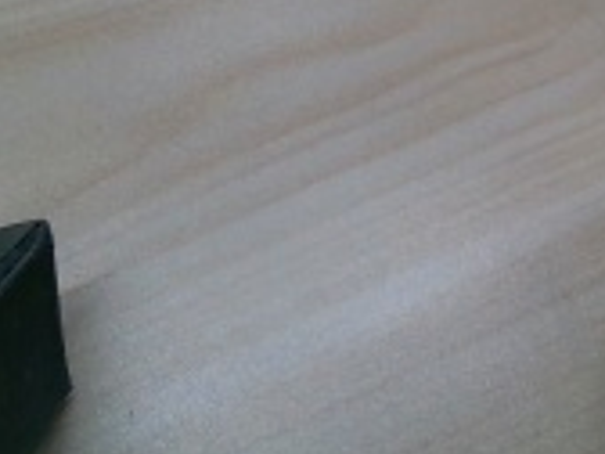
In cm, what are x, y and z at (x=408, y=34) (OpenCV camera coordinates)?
(1.8, -3.2, 12.9)

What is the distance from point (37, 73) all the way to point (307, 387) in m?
0.06

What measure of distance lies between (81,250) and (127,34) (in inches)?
1.49

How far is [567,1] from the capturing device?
135 millimetres

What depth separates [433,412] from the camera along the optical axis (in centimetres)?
10.3

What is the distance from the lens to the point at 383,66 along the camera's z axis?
12.6 cm

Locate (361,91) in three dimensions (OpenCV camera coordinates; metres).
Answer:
(0.009, -0.021, 0.124)

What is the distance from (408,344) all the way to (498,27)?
58 millimetres

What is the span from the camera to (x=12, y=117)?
117 millimetres

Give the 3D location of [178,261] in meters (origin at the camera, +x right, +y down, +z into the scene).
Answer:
(-0.017, 0.005, 0.110)

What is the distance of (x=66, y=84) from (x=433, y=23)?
0.06 metres

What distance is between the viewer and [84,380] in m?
0.10

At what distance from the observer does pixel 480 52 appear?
129mm

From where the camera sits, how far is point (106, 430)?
0.10 meters

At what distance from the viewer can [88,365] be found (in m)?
0.10

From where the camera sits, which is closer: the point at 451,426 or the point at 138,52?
the point at 451,426

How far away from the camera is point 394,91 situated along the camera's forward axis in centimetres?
12.4

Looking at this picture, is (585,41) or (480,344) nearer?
(480,344)

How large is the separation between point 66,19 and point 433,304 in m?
0.07

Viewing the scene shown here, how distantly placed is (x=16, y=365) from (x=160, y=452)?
0.093ft

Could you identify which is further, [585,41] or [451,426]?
[585,41]
